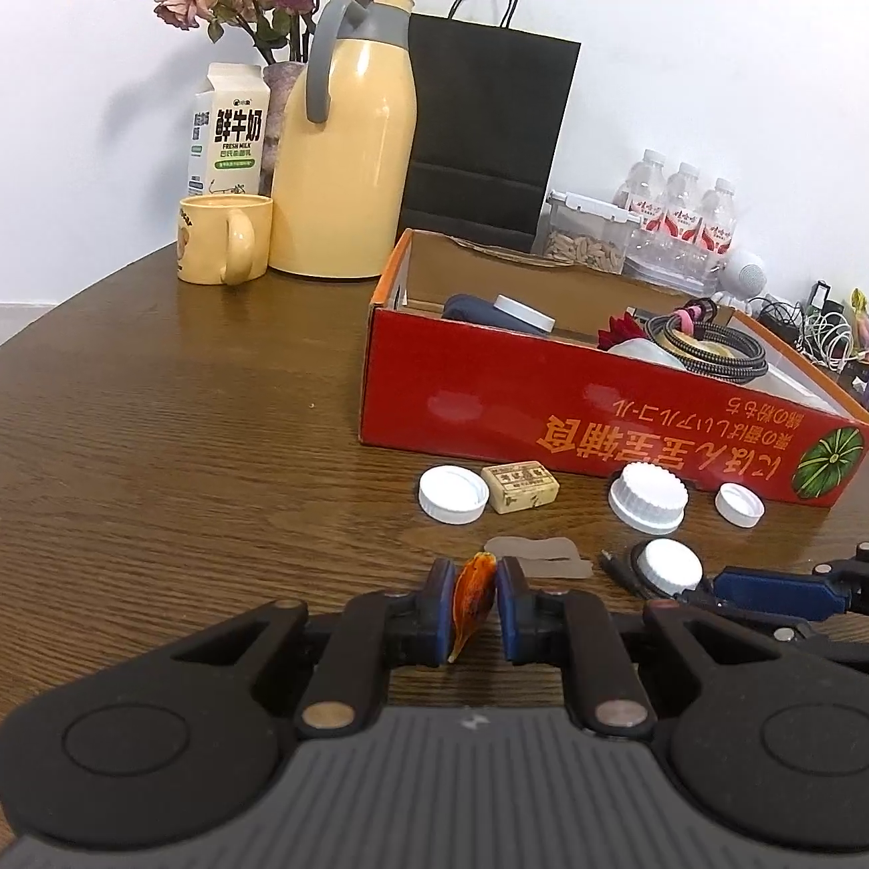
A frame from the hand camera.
[request] Going straight to the small cap located at (738, 505) from the yellow jug, does the wrist move toward the image's left or right side?
(a) left
(b) right
[reply] (b)
[request] In photo terms, if a rope tied to the ribbed white lid is pulled leftwards, does the ribbed white lid move away from the centre or toward the centre?
(a) away from the centre
(b) toward the centre
[reply] (b)
[request] Suppose someone mistakenly exchanged the positions of the ribbed white lid and the white cap located at (452, 493). Would the ribbed white lid end up on the right or left of the white cap located at (452, 493) from this camera's view?
(a) right
(b) left
[reply] (b)
[request] If air were blown at the small cap located at (738, 505) from the outside inward toward the photo's middle, which way would the small cap located at (738, 505) be pushed, right or left?
(a) left
(b) right
[reply] (a)
[request] Would the yellow jug need a longer hook than the white cap located at (452, 493) to pull it in to the camera?
(a) no
(b) yes
[reply] (b)
[request] With x increasing to the right across the image, is the x-coordinate of the yellow jug greater than that of the tan block located at (520, 488)?
(a) no
(b) yes
[reply] (a)
